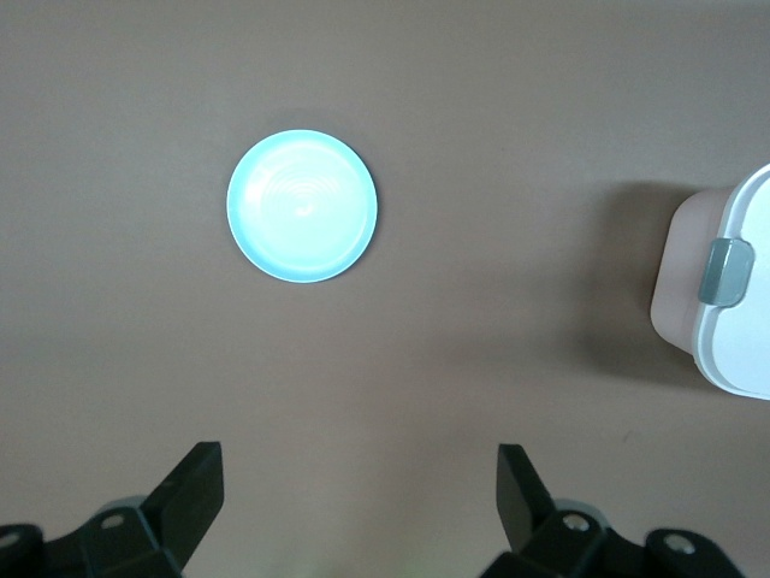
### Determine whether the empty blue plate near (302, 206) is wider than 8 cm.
Yep

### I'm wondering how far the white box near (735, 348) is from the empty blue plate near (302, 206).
19.5 in

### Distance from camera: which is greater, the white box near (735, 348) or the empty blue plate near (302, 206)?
The empty blue plate

